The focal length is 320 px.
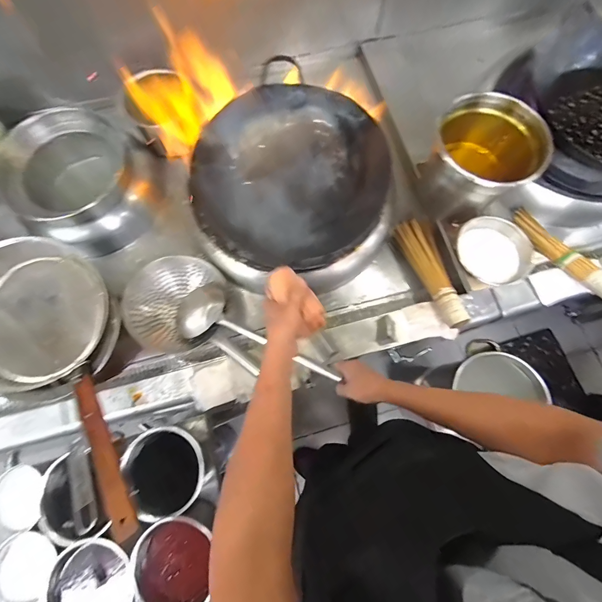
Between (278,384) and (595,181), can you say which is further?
(595,181)

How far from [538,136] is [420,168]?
26.9 cm

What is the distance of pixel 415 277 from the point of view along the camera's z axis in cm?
82.8

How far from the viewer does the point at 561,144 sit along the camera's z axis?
776 mm

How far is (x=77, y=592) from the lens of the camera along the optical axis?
600 millimetres

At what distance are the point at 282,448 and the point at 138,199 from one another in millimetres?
852

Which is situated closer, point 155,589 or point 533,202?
point 155,589

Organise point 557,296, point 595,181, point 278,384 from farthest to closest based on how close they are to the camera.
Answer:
point 557,296
point 595,181
point 278,384

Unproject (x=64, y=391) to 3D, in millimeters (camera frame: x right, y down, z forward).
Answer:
(-447, 170, 605)

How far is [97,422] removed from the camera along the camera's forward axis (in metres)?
0.55

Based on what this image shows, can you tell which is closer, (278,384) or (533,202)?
(278,384)

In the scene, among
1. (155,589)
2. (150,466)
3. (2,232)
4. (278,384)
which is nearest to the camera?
(278,384)

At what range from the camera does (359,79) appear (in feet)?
3.59

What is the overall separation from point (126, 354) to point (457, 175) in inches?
37.02

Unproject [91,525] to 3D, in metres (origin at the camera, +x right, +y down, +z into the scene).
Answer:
(-0.296, 0.316, 0.453)

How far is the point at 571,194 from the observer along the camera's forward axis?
2.755 feet

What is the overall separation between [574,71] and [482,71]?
278mm

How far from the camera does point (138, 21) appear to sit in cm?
84.6

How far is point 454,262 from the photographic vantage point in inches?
31.52

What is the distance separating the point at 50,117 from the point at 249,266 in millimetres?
627

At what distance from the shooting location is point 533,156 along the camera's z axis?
2.203 feet

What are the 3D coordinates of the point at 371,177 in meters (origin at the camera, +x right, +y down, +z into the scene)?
(0.169, -0.298, 0.776)

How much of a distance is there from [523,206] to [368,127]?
18.81 inches
